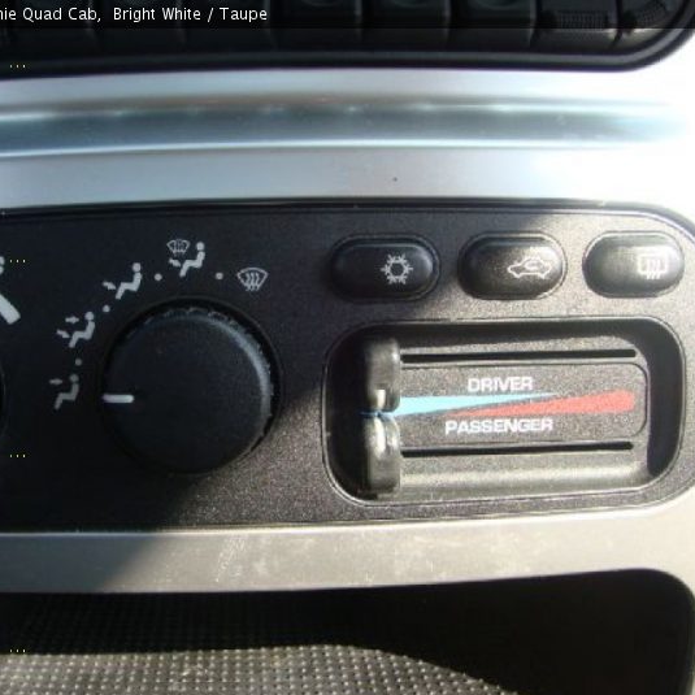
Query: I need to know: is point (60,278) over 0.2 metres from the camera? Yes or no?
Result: Yes
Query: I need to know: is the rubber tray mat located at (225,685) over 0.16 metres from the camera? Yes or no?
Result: Yes
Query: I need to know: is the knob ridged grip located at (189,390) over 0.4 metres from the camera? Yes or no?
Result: No
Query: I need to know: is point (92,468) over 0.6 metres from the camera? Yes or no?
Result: No
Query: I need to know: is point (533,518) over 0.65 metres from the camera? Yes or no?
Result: No
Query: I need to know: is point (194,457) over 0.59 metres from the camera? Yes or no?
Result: No
